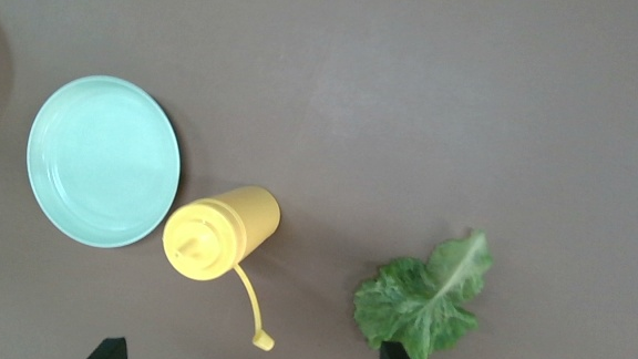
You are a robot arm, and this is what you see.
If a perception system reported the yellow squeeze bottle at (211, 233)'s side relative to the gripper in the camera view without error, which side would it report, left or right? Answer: left
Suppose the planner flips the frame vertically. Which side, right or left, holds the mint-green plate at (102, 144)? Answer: left
